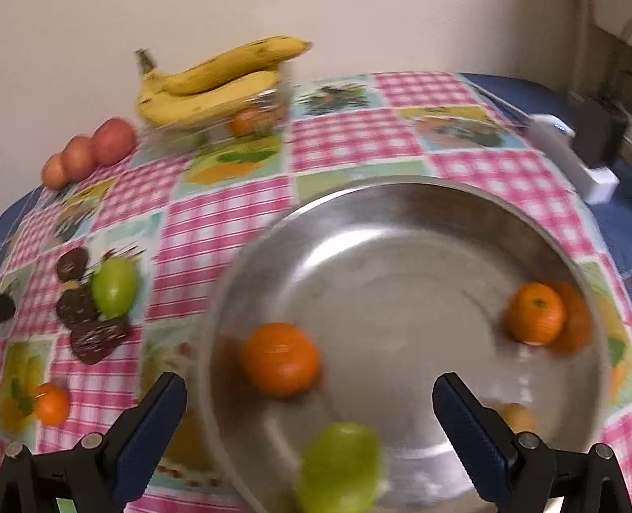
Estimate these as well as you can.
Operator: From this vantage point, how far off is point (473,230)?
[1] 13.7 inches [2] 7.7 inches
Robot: 2
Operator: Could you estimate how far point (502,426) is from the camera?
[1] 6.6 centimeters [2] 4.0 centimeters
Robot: 1
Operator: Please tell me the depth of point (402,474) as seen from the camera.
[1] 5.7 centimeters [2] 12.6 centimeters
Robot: 2
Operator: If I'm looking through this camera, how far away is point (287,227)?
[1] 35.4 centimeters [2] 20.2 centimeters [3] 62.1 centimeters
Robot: 2
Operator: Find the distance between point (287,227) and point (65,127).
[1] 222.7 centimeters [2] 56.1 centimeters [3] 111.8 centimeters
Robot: 2
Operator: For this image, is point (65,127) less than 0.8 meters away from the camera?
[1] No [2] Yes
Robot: 2
